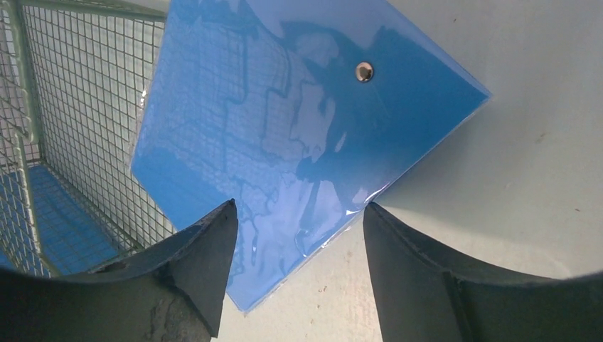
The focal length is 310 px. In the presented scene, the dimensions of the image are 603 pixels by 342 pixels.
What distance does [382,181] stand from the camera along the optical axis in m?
0.144

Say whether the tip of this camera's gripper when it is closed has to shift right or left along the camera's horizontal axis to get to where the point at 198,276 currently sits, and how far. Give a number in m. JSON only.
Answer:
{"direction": "left", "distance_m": 0.029}

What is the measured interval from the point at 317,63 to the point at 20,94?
0.470 metres

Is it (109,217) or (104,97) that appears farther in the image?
(109,217)

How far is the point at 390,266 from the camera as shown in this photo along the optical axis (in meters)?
0.103

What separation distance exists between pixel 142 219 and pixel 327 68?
10.01 inches

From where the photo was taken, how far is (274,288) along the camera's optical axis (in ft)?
0.699

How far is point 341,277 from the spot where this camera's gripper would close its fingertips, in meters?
0.059

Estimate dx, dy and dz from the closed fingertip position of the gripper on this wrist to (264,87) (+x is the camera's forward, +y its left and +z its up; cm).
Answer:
(1.1, 1.9, 6.1)

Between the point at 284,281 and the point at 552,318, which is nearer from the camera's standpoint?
the point at 552,318

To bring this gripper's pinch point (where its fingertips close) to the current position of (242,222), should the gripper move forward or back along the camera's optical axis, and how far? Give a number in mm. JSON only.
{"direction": "forward", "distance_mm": 53}

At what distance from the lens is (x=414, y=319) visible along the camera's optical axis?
8.1cm

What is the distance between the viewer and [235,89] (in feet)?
0.562

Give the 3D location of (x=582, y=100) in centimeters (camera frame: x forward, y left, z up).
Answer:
(10.2, -9.4, 2.4)

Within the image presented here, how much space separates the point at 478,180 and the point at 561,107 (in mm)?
37

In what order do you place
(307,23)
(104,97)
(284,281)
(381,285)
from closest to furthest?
(381,285)
(307,23)
(284,281)
(104,97)

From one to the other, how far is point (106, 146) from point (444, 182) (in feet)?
1.039

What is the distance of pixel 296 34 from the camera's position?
140 mm

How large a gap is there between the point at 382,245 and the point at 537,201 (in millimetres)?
63

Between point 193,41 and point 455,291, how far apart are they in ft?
0.592

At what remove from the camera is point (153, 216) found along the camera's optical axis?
0.288 m

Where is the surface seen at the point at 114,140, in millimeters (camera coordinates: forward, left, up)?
(295, 184, 30)

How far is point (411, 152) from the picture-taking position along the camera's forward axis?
0.132 m

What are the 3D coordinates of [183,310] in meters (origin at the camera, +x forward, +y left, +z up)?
(0.078, 0.031, -0.036)

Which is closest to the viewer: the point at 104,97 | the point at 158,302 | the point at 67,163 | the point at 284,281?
the point at 158,302

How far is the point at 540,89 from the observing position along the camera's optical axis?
10.8cm
